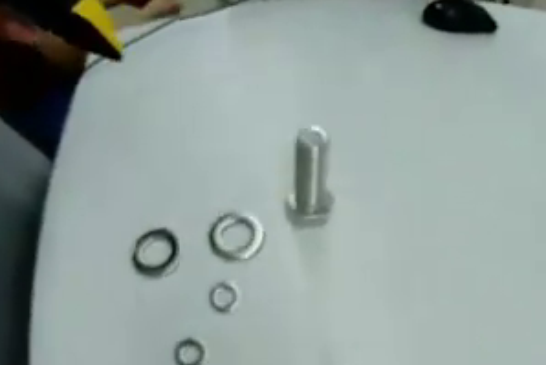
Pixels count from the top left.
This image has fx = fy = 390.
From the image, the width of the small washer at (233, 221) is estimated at 3.6 centimetres.
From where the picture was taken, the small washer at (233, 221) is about 25.9 centimetres away.
